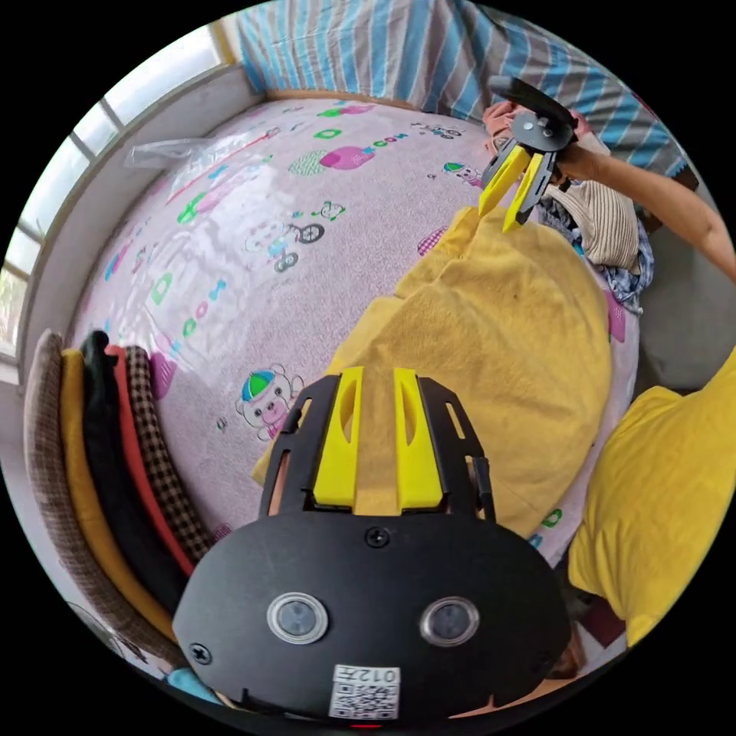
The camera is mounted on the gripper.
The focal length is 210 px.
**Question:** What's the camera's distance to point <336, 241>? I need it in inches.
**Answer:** 16.3 inches

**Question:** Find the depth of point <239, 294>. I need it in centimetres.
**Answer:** 40.8 centimetres

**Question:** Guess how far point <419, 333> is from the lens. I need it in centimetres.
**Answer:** 27.9 centimetres

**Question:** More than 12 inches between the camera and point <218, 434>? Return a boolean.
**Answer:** true

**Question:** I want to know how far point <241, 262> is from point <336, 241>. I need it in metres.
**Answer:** 0.240 metres

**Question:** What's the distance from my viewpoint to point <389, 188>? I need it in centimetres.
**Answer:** 43.5 centimetres

